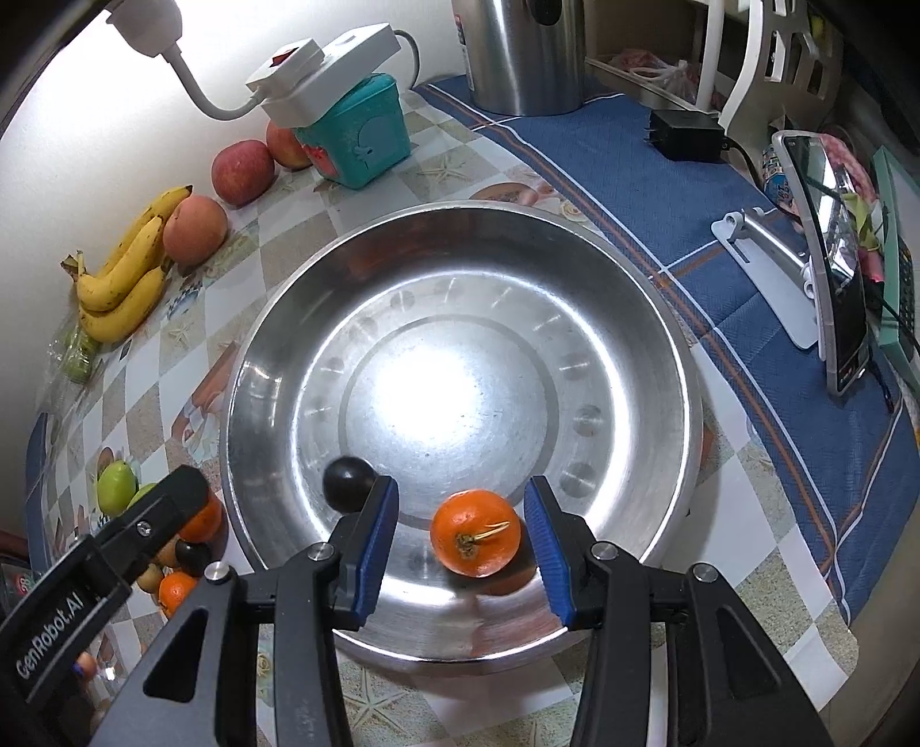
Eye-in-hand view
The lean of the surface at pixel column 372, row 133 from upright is 3°.
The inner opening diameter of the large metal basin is 22.2cm.
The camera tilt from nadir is 24°.
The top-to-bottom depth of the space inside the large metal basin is 3.2cm.
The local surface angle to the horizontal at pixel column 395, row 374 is 1°.
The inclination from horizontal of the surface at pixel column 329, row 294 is 53°.
